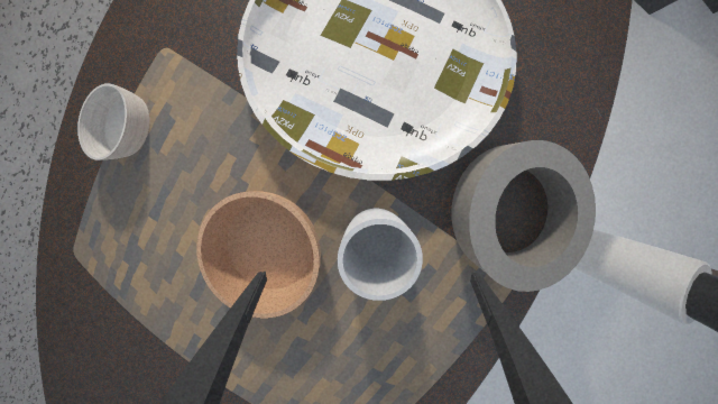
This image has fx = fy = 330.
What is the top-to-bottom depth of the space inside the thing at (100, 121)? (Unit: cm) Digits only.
3.7
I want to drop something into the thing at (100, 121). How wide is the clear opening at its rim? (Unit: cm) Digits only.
6.6
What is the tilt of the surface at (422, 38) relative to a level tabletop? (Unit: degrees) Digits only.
0
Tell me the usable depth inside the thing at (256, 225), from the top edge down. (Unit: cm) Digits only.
3.7
